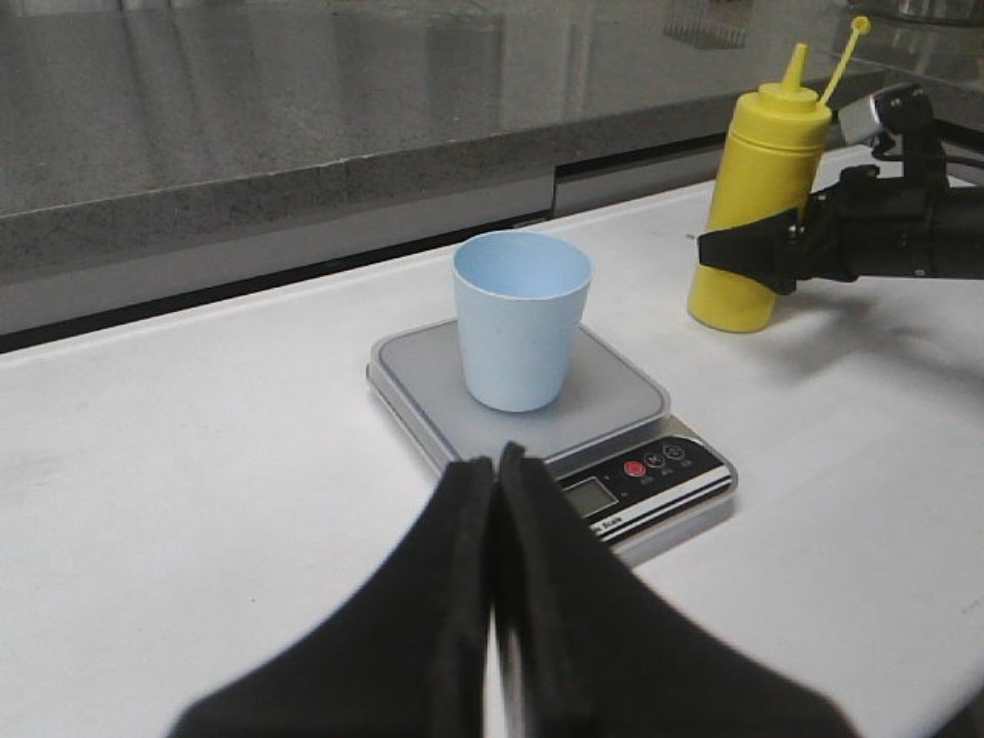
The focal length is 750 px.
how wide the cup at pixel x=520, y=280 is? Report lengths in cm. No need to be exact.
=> around 6 centimetres
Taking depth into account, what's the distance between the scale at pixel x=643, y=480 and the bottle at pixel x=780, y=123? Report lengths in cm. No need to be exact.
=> around 24 centimetres
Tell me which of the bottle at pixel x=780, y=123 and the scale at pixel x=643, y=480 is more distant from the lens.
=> the bottle
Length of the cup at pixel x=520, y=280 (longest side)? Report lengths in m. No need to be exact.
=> around 0.10 metres
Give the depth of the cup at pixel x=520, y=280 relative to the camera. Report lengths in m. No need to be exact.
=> around 0.44 metres
